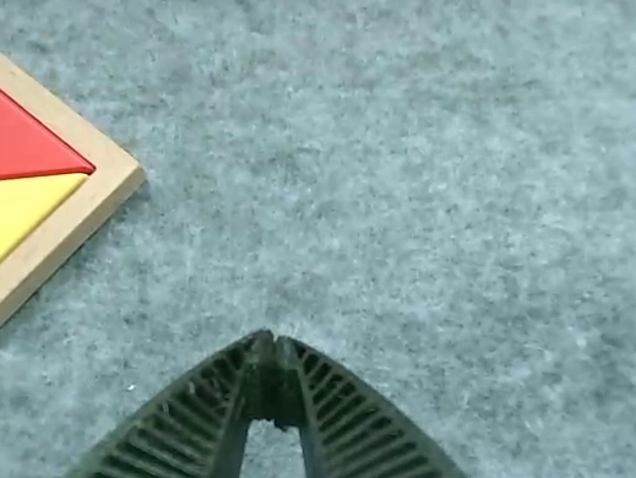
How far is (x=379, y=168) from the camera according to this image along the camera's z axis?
0.170 m

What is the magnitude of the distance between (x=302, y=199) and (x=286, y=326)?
0.039 m

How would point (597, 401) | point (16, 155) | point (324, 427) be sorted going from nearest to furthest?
point (324, 427), point (597, 401), point (16, 155)

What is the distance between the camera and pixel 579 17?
0.616 ft

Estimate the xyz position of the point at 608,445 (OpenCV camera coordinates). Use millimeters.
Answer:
(74, 53, 142)

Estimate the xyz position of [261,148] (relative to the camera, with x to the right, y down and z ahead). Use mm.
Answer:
(-18, -28, 175)

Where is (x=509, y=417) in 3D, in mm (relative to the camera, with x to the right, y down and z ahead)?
(50, 46, 144)

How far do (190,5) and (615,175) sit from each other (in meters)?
0.150

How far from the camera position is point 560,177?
16.6 centimetres

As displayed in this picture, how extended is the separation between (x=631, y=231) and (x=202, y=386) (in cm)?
12.8

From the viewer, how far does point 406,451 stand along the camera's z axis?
0.090 meters

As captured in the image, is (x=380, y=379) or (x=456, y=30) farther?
(x=456, y=30)

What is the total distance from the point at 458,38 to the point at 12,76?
5.75 inches

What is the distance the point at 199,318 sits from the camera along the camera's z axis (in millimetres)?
156

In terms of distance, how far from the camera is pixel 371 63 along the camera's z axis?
0.605ft

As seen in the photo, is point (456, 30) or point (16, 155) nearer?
point (16, 155)

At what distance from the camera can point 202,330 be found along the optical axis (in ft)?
0.507

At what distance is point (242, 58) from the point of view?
0.187 meters

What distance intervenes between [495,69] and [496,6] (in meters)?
0.025

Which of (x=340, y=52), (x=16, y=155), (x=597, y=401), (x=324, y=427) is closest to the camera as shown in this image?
(x=324, y=427)

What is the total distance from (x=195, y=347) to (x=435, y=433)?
6.8 cm

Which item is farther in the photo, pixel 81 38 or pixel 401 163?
pixel 81 38

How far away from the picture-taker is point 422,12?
0.191 meters
